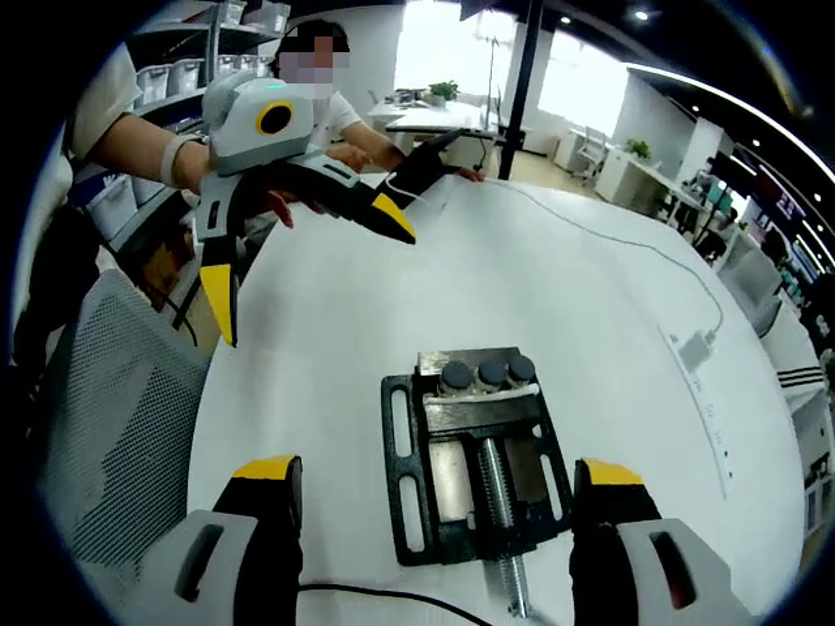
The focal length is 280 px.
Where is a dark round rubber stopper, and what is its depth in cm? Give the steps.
Location: (457, 374)
Opposite edges: (446, 365), (468, 387)
Apparent size = √((468 - 446)² + (387 - 365)²) = 31 px
Physical size ≈ 2.0 cm
Distance = focal length × physical size / apparent size = 280 × 2.0 / 31 = 18.1 cm
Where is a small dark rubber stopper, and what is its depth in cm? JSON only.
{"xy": [491, 371], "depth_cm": 16.9}
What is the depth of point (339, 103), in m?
0.60
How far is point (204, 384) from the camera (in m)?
0.22
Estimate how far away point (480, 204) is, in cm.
46.7
